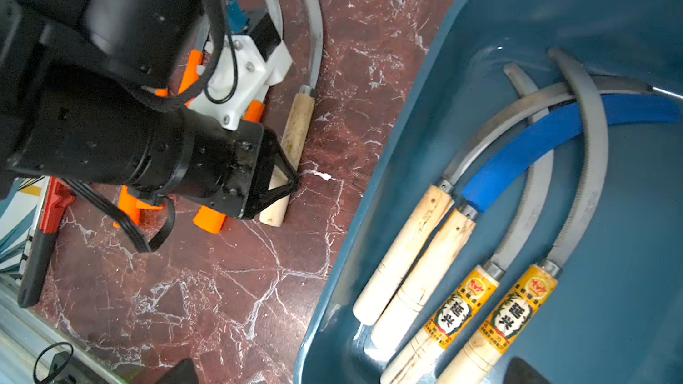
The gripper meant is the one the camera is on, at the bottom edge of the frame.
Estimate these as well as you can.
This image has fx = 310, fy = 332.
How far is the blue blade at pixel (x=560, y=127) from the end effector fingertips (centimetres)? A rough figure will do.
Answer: ~24 centimetres
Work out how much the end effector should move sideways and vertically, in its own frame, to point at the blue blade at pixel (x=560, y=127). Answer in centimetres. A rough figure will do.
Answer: right by 17 centimetres; up by 3 centimetres
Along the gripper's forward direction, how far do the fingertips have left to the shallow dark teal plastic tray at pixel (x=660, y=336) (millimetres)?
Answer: ~97 millimetres
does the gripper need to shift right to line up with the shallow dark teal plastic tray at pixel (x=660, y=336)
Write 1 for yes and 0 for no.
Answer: 1
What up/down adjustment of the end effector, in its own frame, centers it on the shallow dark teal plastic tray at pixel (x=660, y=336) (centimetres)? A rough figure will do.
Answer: down by 9 centimetres
